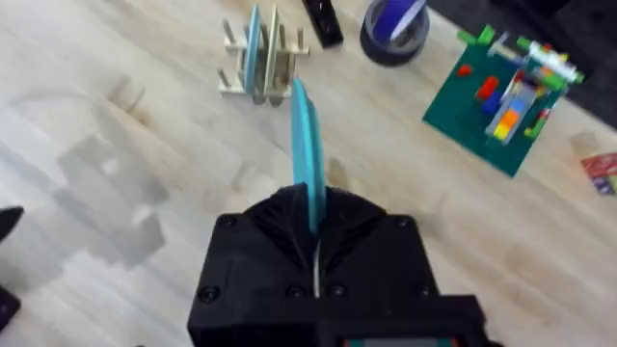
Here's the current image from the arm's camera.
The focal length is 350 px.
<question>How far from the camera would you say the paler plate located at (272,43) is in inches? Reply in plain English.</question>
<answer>The camera is separated from the paler plate located at (272,43) by 16.8 inches.</answer>
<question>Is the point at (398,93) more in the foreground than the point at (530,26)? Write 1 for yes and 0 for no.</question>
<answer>1</answer>
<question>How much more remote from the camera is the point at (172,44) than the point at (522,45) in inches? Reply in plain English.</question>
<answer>Depth-wise, the point at (172,44) exceeds the point at (522,45) by 3.1 inches.</answer>
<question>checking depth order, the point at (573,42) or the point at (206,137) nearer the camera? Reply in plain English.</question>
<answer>Looking at the point at (573,42) and the point at (206,137), what sits nearer the lens is the point at (206,137).</answer>
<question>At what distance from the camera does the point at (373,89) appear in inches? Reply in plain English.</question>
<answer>The distance between the lens and the point at (373,89) is 21.2 inches.</answer>
